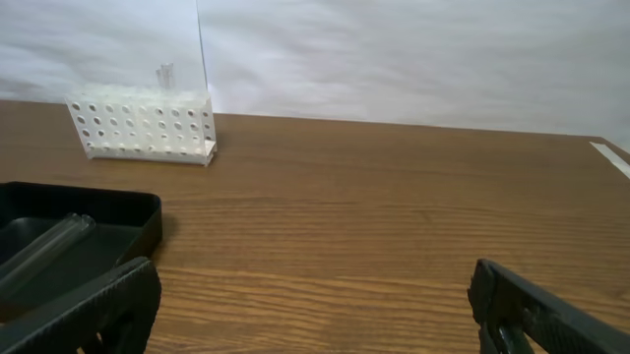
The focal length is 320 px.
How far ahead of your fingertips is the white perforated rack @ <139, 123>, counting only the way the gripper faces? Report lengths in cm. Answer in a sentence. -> Counting only the direction the gripper points, the white perforated rack @ <139, 123> is ahead of the jaw tips by 34.6 cm.
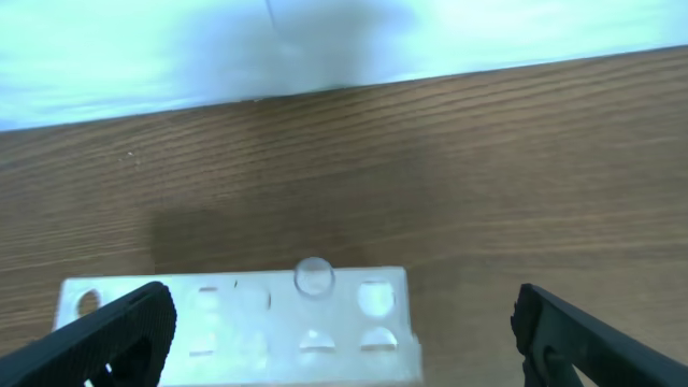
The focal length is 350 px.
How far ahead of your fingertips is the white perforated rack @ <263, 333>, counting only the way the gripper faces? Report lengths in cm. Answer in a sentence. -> Counting only the direction the gripper points, the white perforated rack @ <263, 333> is ahead of the jaw tips by 5.0 cm.
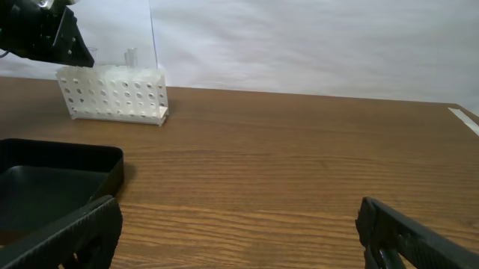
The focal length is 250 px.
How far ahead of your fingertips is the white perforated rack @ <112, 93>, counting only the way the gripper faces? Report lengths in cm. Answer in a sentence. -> Counting only the direction the gripper points, the white perforated rack @ <112, 93> is ahead of the jaw tips by 34.5 cm.
